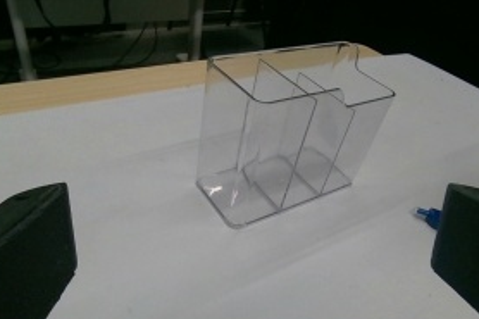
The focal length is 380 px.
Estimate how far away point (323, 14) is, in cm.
128.4
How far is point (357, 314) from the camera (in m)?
0.23
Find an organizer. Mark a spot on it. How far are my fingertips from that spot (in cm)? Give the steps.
Where the fingertips would meet: pixel (262, 199), depth ≈ 11.2 cm
Organizer: pixel (297, 107), depth ≈ 21.3 cm
Forward = object depth - fingertip depth = 21.3 - 11.2 = 10.1 cm
Right of the fingertips ≈ 2.9 cm
Down from the fingertips ≈ -5.1 cm
Straight-line distance = √(forward² + right² + down²) = √(10.1² + 2.9² + (-5.1)²) = 11.7 cm
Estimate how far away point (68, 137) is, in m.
0.32
